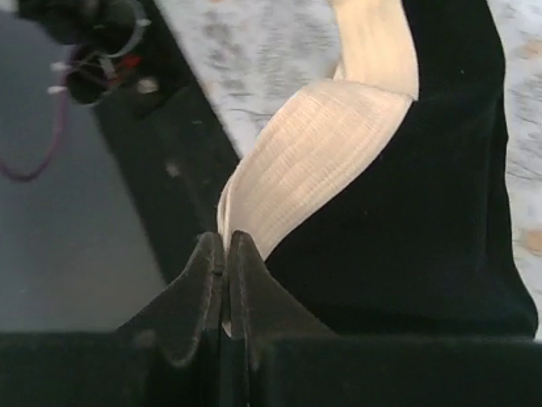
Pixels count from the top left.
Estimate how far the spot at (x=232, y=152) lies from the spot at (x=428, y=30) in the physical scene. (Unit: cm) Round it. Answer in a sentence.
The 3D distance between the spot at (x=428, y=30) and the spot at (x=232, y=152) comes to 26 centimeters.

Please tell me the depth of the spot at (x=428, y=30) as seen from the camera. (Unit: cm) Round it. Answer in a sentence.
In camera coordinates, the spot at (x=428, y=30) has a depth of 23 centimeters.

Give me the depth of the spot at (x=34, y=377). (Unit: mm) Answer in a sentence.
The distance from the camera to the spot at (x=34, y=377) is 32 millimeters.

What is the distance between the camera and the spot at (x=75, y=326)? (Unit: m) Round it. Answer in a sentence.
The spot at (x=75, y=326) is at a depth of 0.51 meters.

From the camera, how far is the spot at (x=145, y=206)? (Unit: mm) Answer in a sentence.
The spot at (x=145, y=206) has a depth from the camera of 495 millimeters.

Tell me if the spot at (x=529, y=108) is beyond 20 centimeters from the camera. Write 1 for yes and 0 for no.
1

